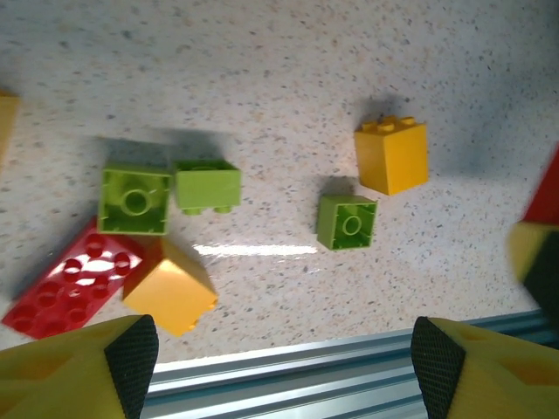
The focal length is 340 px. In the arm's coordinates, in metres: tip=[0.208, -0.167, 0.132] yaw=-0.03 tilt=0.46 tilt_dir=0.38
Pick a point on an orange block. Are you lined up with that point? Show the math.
Orange block: at (170, 288)
Going straight down, the gripper lands at: (199, 212)
Offset right in the picture ≈ -0.023 m
Offset up in the picture ≈ -0.030 m
Picture right, in the arm's axes = (cos(yaw), sin(yaw)) = (cos(-0.03), sin(-0.03)) = (1.000, -0.030)
Picture up, in the arm's axes = (-sin(yaw), cos(yaw)) = (0.030, 1.000)
Move = offset right × picture right + offset up × picture up = -0.023 × (1.000, -0.030) + (-0.030) × (0.030, 1.000) = (-0.024, -0.029) m
New position = tip + move = (0.208, -0.167) + (-0.024, -0.029) = (0.184, -0.196) m
Distance to move = √((-0.024)² + (-0.029)²) = 0.038 m
Lined up (within 0.02 m)? 0.038 ≥ 0.02, so no
